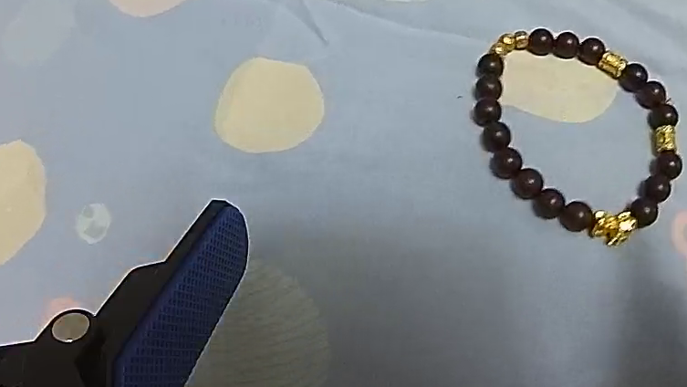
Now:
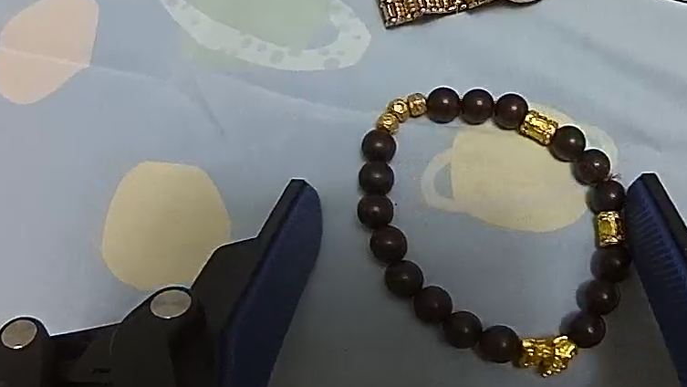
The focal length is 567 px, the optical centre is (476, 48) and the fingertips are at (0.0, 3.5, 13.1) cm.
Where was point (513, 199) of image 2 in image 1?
[552, 99]
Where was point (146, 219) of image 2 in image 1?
[257, 101]
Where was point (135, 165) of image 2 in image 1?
[246, 61]
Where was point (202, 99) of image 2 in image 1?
[308, 17]
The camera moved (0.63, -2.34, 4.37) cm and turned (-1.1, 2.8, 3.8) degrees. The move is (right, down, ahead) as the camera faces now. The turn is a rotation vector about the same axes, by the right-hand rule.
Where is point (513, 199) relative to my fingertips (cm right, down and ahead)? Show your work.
In image 1: (552, 99)
Lens distortion: small
With the camera's turn undone = (552, 99) rotated by (1.1, -2.8, -3.8) degrees = (527, 84)
Disparity in y = 84 - 199 = -115 px
Pixels from centre = 84 - 48 = 36 px
Depth = (focal length * move down - pixels from centre * move ahead) / disparity = (567 * (-2.34) - 36 * 4.37) / (-115) = (-1326.78 - 157.32) / (-115) = -1484.1 / (-115) = 12.9 cm
Right of the camera = (x - centre x) * depth / focal length = (513 - 476) * 12.9 / 567 = 0.8 cm
Down from the camera = (y - centre y) * depth / focal length = (199 - 48) * 12.9 / 567 = 3.4 cm
From the fingertips = (right, down, depth) - fingertips = (0.8, 3.4, 12.9) - (0.0, 3.5, 13.1) = (0.8, -0.1, -0.2) cm
Between the fingers? yes
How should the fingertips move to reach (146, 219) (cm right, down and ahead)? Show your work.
In image 1: (257, 101)
Lens distortion: too large to triangulate
Estimated depth ~ 11.5 cm
Right of the camera ~ -7.9 cm
Down from the camera ~ 4.1 cm
From the fingertips = (right, down, depth) - fingertips = (-7.9, 4.1, 11.5) - (0.0, 3.5, 13.1) = (-7.9, 0.6, -1.6) cm
Between the fingers? no
